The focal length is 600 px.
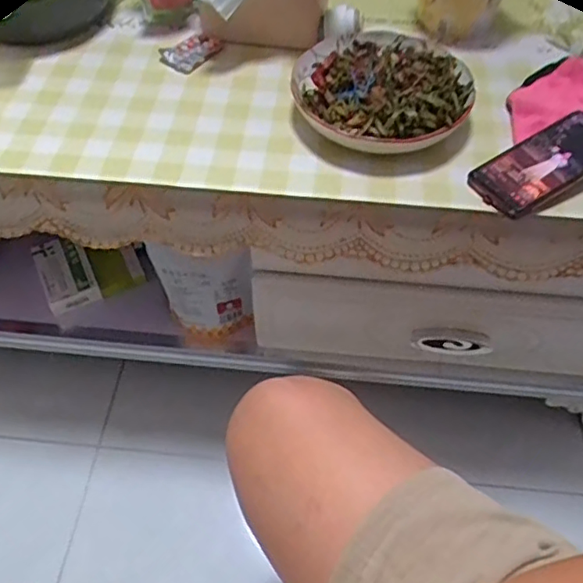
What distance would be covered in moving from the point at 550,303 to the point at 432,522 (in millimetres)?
444

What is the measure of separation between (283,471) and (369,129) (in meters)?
0.382

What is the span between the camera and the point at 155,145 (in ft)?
2.268

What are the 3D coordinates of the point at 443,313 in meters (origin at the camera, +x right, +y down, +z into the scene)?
(0.205, 0.030, 0.810)

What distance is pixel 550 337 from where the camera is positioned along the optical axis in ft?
2.778

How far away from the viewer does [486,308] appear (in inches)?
31.10

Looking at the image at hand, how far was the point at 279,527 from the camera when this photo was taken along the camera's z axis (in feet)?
1.547

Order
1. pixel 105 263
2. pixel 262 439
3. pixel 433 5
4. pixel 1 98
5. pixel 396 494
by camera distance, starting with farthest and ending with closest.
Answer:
pixel 105 263 → pixel 433 5 → pixel 1 98 → pixel 262 439 → pixel 396 494

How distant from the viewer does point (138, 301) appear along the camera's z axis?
41.01 inches

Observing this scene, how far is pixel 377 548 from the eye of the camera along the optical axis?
1.405 ft

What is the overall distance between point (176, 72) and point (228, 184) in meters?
0.221

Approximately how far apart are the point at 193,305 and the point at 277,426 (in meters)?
0.431

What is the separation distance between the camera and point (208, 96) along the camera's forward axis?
74.4cm

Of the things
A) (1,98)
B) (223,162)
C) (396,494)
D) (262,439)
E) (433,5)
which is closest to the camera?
(396,494)

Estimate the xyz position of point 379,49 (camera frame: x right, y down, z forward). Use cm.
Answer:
(11.1, -30.5, 75.6)

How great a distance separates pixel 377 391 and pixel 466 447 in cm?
16.6

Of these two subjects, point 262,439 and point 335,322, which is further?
point 335,322

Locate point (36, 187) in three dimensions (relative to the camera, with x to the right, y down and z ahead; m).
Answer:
(-0.288, -0.118, 0.678)

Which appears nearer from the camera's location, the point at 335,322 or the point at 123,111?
the point at 123,111

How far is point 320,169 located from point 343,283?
0.165 metres

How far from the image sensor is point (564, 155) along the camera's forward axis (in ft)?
2.173

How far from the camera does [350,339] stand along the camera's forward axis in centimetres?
88.7

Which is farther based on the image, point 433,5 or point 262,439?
point 433,5
